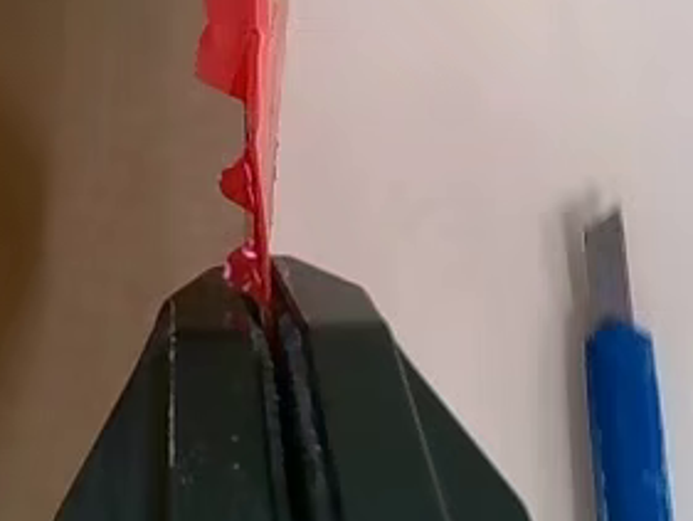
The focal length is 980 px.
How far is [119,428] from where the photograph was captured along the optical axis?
2.63 inches

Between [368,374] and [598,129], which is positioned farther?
[598,129]

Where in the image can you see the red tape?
(237, 33)

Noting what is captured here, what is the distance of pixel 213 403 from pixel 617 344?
6.40 inches

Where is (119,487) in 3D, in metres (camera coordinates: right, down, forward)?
(-0.015, 0.015, 0.063)

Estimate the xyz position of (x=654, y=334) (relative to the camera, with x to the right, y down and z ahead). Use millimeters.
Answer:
(67, 16, 226)

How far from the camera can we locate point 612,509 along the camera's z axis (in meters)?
0.22

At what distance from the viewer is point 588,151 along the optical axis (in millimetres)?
227

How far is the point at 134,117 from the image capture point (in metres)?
0.18

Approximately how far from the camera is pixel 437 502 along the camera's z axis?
6.5 centimetres

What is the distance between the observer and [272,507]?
0.06 meters

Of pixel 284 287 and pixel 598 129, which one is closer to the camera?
pixel 284 287

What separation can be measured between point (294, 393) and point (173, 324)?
1.2 centimetres

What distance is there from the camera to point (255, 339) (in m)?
0.08

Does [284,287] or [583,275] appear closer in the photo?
[284,287]

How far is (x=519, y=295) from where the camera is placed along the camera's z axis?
0.22m

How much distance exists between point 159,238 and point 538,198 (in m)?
0.09
